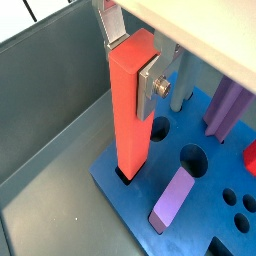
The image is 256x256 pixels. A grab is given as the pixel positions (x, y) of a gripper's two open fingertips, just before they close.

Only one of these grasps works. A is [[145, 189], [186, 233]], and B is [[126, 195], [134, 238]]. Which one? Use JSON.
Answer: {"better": "A", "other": "misses"}

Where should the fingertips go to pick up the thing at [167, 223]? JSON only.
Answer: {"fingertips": [[155, 188], [183, 220]]}

